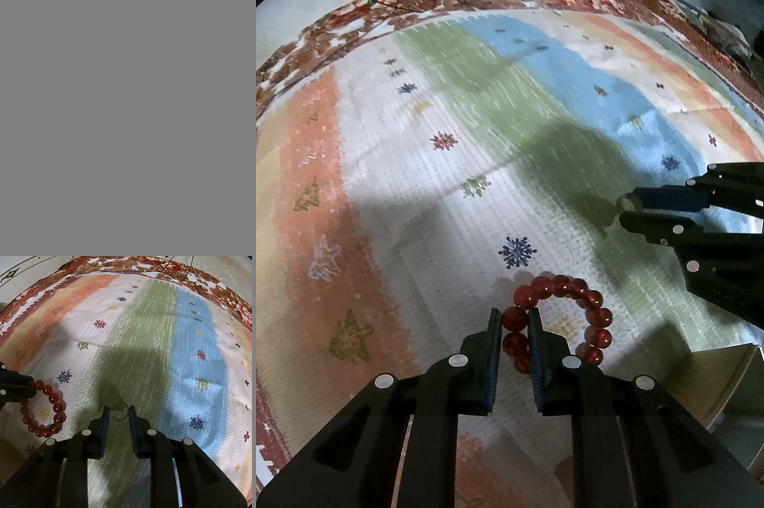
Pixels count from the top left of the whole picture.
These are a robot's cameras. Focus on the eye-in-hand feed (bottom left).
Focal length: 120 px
the spot at x=173, y=407 distance from viewpoint = 138 mm.
the spot at x=43, y=434 distance from the striped woven cloth seen at x=197, y=376 = 222 mm.
the striped woven cloth seen at x=197, y=376 camera depth = 156 mm.
range offset the spot at x=75, y=287 behind the spot at x=101, y=318 = 85 mm.
the spot at x=97, y=464 vs the spot at x=101, y=334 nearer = The spot at x=97, y=464.
